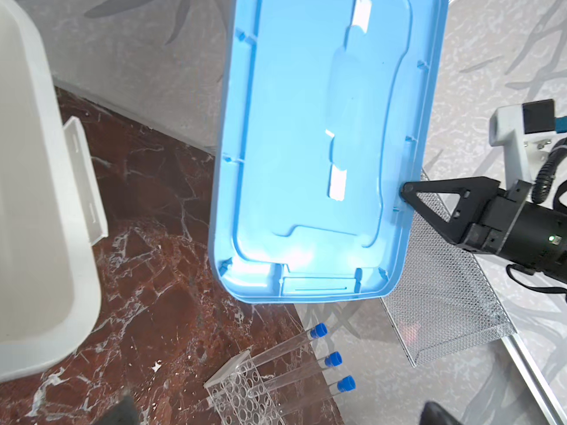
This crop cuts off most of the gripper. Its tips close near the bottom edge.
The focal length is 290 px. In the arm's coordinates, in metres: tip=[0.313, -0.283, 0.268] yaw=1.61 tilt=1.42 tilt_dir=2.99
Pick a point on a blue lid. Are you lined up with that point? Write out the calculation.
Blue lid: at (334, 59)
Where the gripper would land if lowered straight down: below the picture
Gap right in the picture ≈ -0.009 m
Gap up in the picture ≈ 0.254 m
Picture right, in the arm's axes = (cos(yaw), sin(yaw)) = (cos(1.61), sin(1.61)) = (-0.039, 0.999)
Picture up, in the arm's axes = (-sin(yaw), cos(yaw)) = (-0.999, -0.039)
Move = gap right · picture right + gap up · picture up = -0.009 · (-0.039, 0.999) + 0.254 · (-0.999, -0.039) = (-0.253, -0.019) m
Goal = tip + move = (0.313, -0.283) + (-0.253, -0.019) = (0.060, -0.302) m
Distance to move = √((-0.253)² + (-0.019)²) = 0.254 m
Lined up (within 0.02 m)? 0.254 ≥ 0.02, so no
